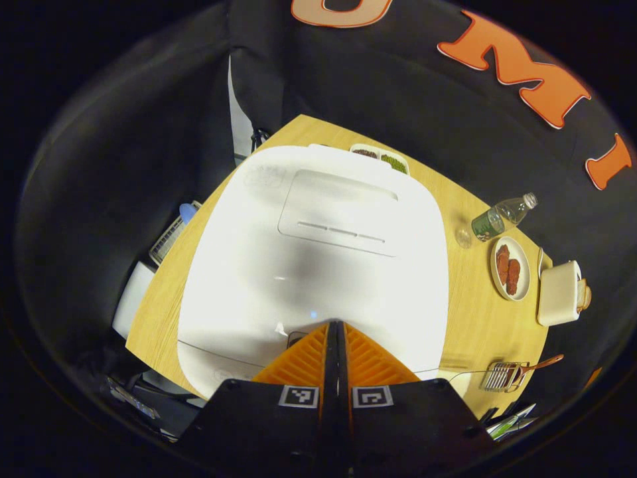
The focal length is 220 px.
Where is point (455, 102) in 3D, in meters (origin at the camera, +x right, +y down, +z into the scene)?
(0.309, -0.366, 0.315)

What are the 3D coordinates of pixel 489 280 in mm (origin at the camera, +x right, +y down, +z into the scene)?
(420, 116, 390)

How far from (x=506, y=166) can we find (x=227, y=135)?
1.091 meters

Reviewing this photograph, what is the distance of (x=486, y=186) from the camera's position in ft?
1.512

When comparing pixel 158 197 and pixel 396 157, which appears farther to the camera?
pixel 158 197

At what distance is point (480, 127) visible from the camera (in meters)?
0.328

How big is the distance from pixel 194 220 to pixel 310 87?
0.567 metres

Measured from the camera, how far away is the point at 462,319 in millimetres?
330

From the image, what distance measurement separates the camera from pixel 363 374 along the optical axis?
87 mm

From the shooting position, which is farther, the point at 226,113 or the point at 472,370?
the point at 226,113

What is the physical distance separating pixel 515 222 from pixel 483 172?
26.3 cm

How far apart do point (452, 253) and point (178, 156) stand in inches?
36.78

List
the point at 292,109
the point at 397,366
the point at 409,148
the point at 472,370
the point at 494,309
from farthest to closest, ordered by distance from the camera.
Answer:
the point at 292,109
the point at 409,148
the point at 494,309
the point at 472,370
the point at 397,366

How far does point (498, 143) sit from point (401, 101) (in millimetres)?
277

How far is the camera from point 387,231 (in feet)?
0.624

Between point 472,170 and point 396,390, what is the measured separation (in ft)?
2.082

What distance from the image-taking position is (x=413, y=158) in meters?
0.556

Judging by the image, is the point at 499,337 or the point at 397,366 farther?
the point at 499,337

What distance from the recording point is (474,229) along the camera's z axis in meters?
0.357

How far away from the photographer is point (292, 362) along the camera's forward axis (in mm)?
98

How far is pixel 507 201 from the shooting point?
278mm

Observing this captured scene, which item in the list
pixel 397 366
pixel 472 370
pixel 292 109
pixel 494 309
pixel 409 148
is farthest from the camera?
pixel 292 109

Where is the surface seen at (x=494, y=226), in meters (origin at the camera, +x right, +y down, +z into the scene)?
(0.337, -0.031, 0.307)
